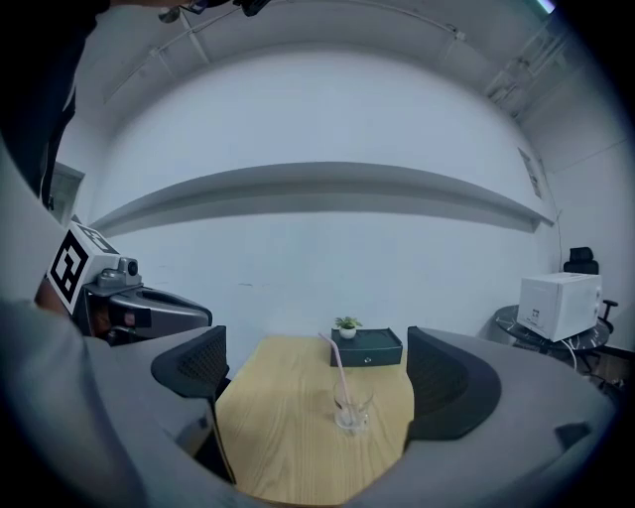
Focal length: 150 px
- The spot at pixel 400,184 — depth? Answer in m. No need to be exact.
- approximately 0.67 m
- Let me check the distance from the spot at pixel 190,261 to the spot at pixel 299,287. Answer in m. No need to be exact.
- approximately 0.61 m
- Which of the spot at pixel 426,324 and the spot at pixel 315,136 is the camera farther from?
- the spot at pixel 426,324
